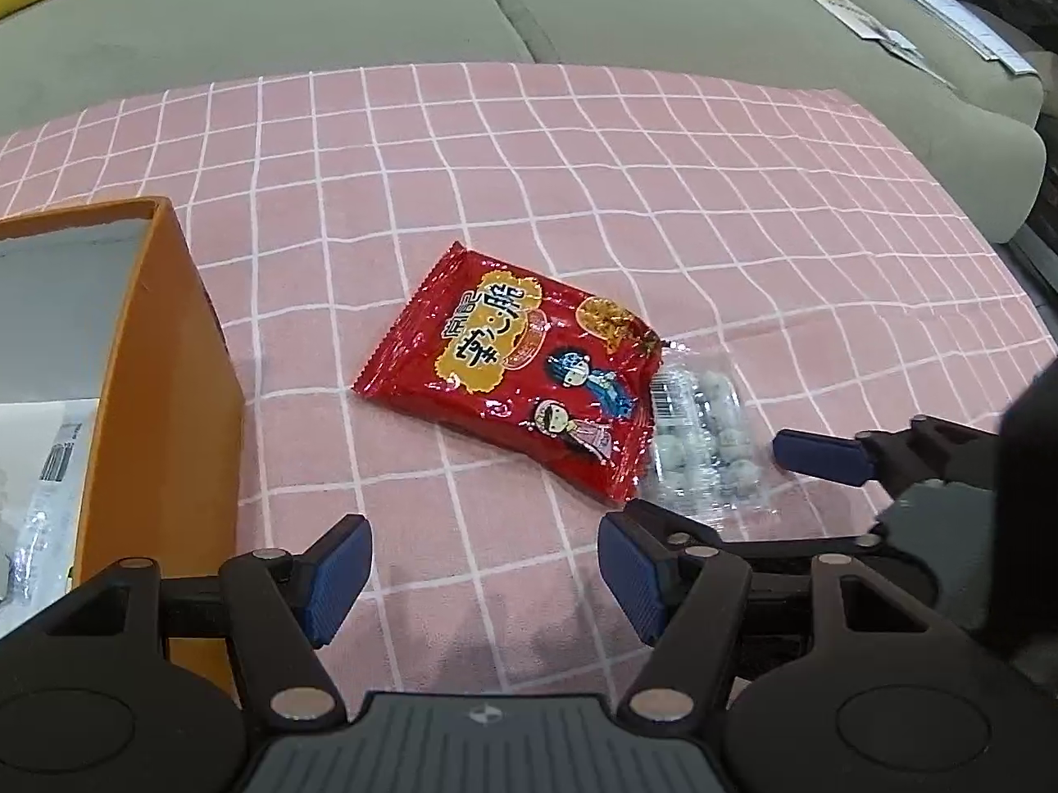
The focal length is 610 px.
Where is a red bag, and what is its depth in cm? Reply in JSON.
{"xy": [523, 373], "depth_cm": 24.6}
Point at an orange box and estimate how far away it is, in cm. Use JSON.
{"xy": [170, 391], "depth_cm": 16.1}
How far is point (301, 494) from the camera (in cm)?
23.2
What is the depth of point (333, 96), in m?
0.387
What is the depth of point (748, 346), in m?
0.294
